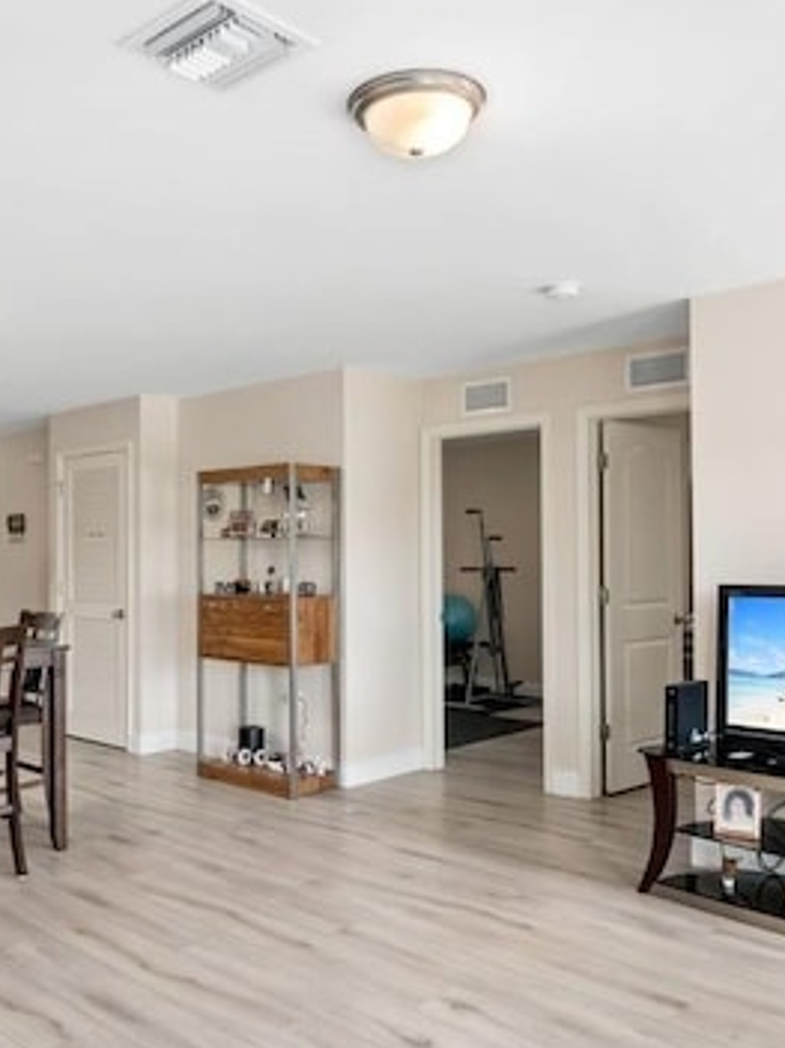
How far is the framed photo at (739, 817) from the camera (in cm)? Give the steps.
Endpoints: (737, 785), (737, 842)
True span ≈ 21.7 cm
Span in pixels = 842 - 785 = 57 px
Focal length ≈ 940 px
Depth = focal length × true span / span in pixels = 940 × 21.7 / 57 = 357.9 cm
